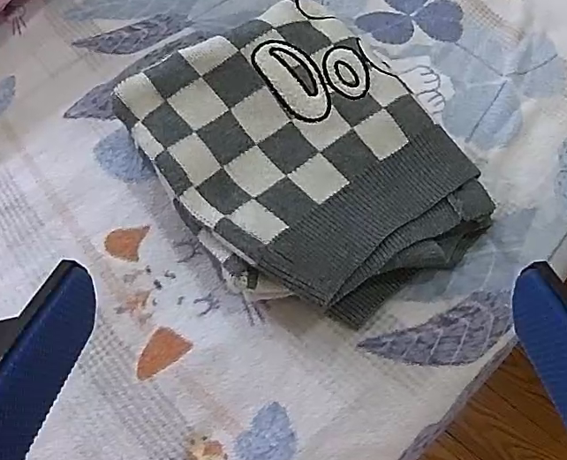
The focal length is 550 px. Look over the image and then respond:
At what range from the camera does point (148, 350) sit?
547mm

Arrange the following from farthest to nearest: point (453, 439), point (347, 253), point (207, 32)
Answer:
point (453, 439), point (207, 32), point (347, 253)

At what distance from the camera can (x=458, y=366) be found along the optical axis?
535 millimetres

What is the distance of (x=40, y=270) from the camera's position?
1.909 feet

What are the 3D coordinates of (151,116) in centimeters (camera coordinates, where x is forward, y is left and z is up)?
(55.8, 14.0, 11.7)

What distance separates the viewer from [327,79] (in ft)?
1.917

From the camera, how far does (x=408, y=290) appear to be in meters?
0.563

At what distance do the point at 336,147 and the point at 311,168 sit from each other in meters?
0.035

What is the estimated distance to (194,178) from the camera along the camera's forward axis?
54.1cm

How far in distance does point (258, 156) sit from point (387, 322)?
0.216 meters

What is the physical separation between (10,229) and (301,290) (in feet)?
1.183

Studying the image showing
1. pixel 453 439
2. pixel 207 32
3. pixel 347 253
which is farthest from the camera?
pixel 453 439

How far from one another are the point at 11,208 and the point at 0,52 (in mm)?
281

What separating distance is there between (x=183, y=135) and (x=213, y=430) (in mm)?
300

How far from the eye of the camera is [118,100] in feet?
1.837

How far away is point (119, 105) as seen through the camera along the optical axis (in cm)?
56.1

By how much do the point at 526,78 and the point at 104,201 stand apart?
1.842 feet

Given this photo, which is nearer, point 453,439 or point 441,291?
point 441,291

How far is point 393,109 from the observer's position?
58.7cm

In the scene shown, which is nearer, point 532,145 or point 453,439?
point 532,145

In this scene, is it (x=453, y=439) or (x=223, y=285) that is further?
(x=453, y=439)

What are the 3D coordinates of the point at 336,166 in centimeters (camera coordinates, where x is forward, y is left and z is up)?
(56.6, -5.4, 6.5)

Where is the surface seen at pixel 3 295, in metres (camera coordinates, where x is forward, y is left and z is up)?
(0.568, 0.317, -0.086)
